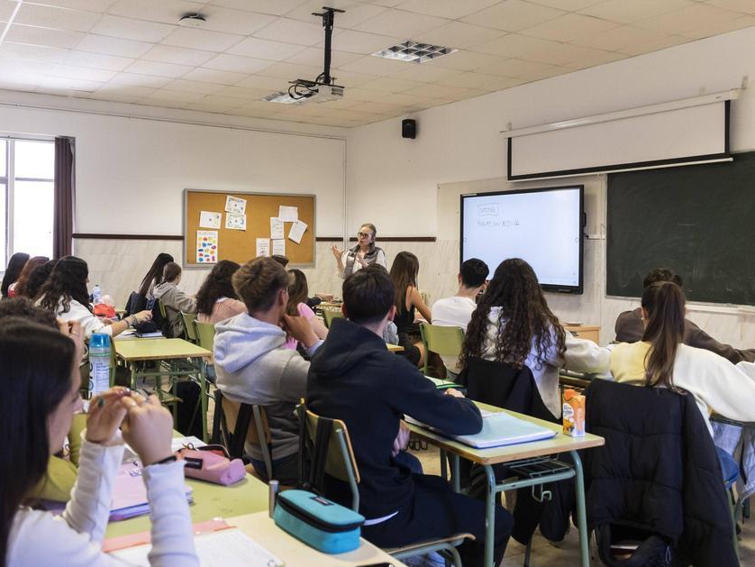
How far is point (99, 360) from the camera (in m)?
3.316
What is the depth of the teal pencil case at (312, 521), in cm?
146.9
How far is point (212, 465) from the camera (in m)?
1.872
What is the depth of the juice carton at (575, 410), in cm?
235.4
